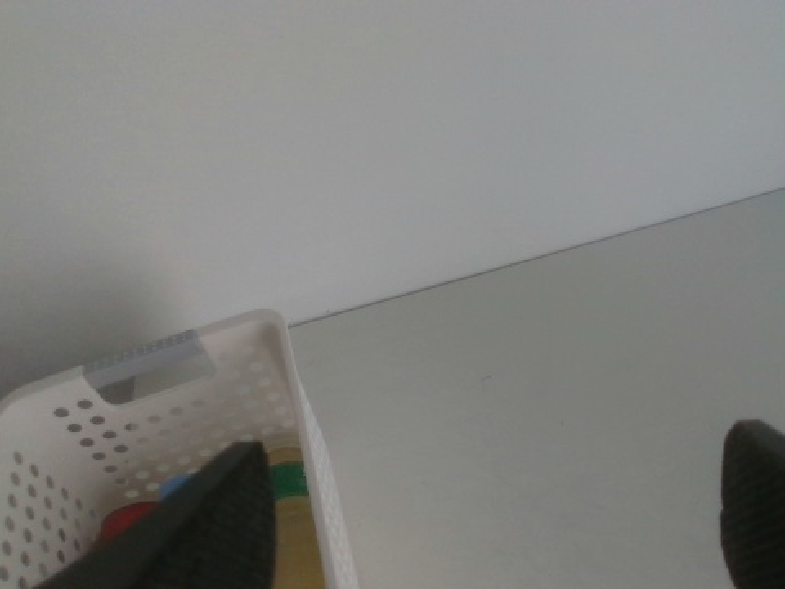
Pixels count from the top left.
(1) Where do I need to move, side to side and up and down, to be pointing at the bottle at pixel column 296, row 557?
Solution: left 12cm, down 25cm
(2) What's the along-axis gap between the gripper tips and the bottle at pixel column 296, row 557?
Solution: approx. 27cm
